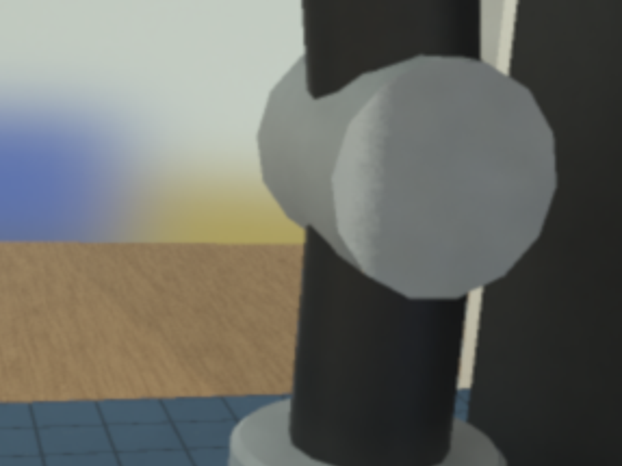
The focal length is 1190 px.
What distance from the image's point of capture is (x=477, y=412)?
644 millimetres

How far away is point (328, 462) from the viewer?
51.8 cm

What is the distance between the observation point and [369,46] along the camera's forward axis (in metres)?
0.473

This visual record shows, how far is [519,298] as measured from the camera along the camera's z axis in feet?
1.992

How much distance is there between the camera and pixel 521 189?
1.588 ft

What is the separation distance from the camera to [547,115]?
0.584 meters

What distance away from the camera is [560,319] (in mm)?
575
